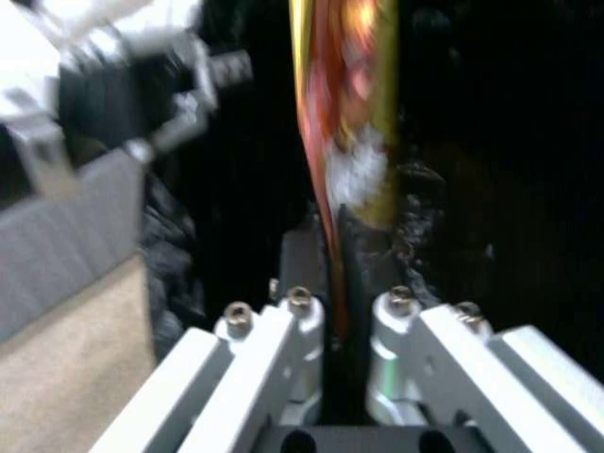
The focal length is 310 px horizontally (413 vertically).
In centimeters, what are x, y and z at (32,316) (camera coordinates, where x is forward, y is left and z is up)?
(62.8, 56.5, -13.8)

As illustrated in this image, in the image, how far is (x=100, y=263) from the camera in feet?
2.048

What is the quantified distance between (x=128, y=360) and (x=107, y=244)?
199 mm

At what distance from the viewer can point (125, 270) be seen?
25.36 inches

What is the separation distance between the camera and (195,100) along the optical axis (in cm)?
15.8

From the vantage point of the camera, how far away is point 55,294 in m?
0.616

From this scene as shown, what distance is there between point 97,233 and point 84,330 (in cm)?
14.2

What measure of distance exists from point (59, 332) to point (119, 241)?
0.170 metres

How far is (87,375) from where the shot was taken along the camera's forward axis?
519mm

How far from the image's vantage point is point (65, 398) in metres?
0.502

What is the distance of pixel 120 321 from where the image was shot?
22.56 inches

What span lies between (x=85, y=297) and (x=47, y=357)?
100mm

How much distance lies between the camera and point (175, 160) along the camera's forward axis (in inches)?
6.08

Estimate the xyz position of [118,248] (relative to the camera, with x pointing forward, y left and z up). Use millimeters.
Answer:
(626, 383, -32)

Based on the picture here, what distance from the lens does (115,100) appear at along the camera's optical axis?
0.127 meters

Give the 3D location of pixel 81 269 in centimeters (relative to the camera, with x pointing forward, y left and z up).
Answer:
(61.3, 45.2, -6.4)
